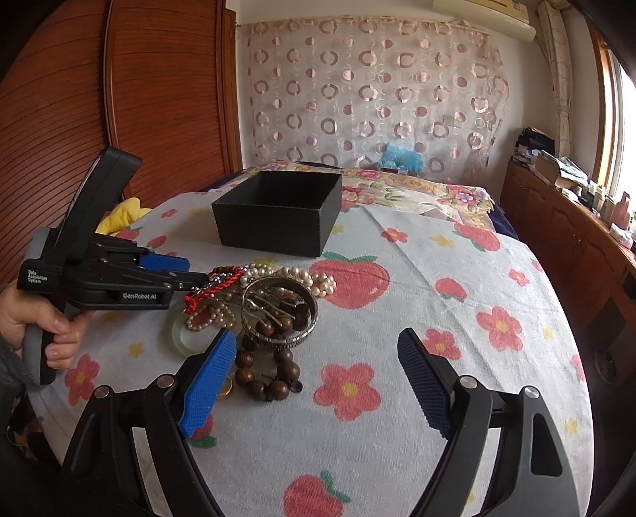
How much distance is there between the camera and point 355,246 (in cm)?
27.7

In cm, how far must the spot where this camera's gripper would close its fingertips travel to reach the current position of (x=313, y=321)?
4.0

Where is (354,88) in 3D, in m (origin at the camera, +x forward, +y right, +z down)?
(1.572, 0.301, -1.453)

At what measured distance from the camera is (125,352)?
158 millimetres

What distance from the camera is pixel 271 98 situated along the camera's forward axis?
1.778 meters

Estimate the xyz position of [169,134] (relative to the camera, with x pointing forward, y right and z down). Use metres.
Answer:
(0.820, -0.652, -0.591)

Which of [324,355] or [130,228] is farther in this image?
[130,228]

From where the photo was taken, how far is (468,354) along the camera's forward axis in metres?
0.159

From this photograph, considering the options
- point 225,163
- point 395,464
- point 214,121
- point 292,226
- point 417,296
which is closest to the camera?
point 395,464

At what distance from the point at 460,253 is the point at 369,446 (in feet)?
0.802

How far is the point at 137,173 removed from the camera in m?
0.724

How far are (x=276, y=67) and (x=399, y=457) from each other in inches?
94.91

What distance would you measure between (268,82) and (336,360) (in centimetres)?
233.3

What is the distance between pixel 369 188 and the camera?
3.906ft

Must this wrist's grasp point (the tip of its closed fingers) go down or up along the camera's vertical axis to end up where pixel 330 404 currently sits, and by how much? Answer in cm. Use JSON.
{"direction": "down", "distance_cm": 5.0}

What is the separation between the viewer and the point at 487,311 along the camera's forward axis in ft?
0.625

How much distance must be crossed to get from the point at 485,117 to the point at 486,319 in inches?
81.38

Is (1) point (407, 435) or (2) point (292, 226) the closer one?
(1) point (407, 435)

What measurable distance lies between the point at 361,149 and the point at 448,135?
76.5 cm

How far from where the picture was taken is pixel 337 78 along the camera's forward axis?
1549 mm

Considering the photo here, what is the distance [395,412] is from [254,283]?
13.8 centimetres

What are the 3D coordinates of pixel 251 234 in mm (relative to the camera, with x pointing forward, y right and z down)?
(262, -72, -37)

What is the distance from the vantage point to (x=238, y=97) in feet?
5.965

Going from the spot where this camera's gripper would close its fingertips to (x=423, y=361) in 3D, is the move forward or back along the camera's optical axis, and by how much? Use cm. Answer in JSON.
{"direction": "back", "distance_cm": 4.7}

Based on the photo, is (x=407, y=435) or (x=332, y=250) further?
(x=332, y=250)

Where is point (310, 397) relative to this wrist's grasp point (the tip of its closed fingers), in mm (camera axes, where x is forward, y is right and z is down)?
(13, -5, 47)

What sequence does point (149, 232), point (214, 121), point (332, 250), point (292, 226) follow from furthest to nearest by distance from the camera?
point (214, 121) > point (149, 232) > point (332, 250) > point (292, 226)
